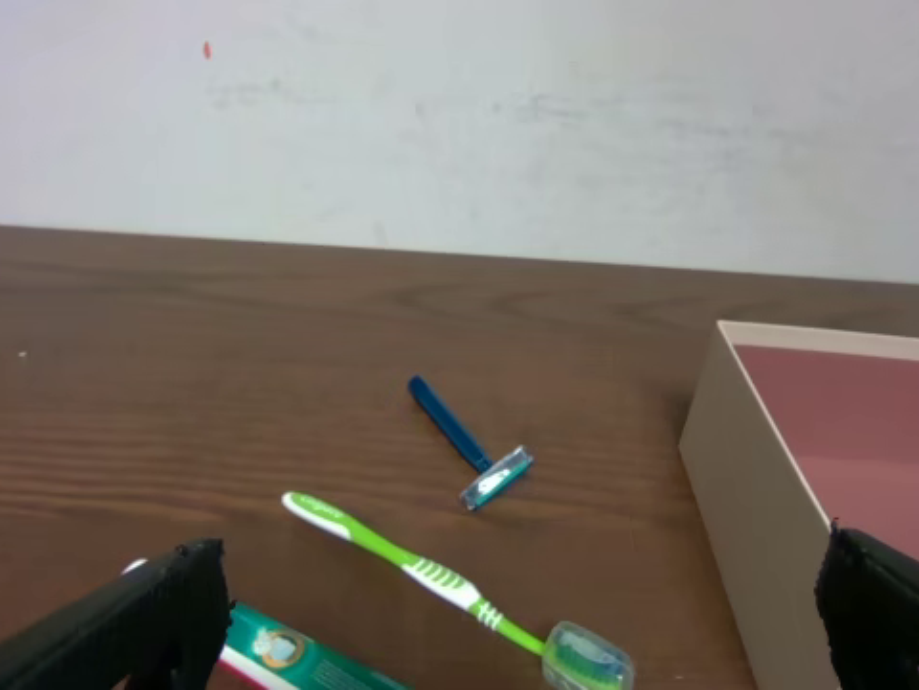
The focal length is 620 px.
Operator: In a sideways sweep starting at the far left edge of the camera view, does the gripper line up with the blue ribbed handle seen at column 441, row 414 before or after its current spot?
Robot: before
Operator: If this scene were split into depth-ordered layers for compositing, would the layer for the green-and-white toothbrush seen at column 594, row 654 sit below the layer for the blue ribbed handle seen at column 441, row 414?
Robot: no
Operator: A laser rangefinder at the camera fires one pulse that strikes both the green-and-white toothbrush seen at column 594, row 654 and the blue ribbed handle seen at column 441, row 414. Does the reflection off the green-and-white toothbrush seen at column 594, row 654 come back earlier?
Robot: yes
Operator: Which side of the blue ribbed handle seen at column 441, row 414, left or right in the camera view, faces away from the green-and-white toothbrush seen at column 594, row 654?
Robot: left
